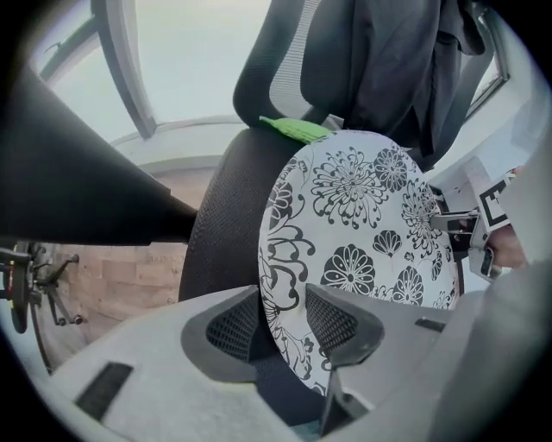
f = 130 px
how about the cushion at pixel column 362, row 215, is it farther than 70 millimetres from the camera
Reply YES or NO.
YES

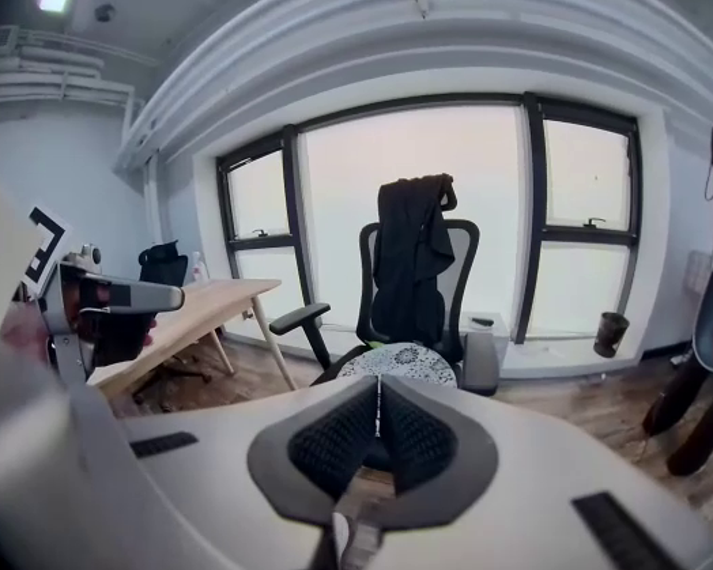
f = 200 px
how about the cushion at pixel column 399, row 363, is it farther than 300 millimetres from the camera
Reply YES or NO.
YES

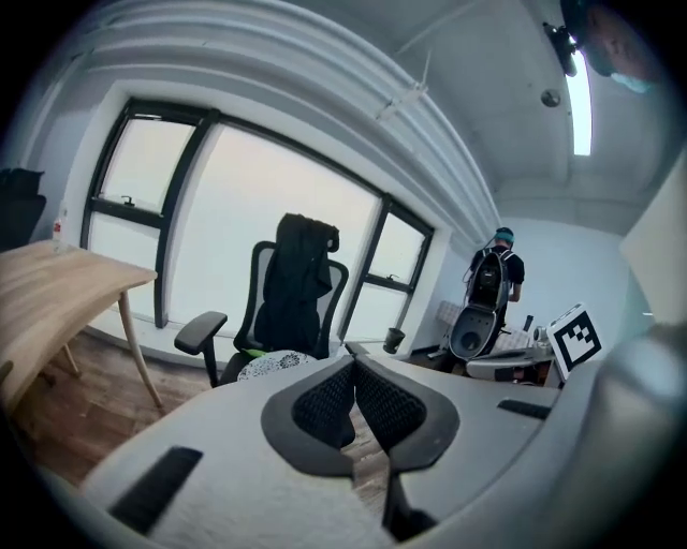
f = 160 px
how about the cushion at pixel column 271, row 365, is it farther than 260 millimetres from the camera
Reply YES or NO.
YES

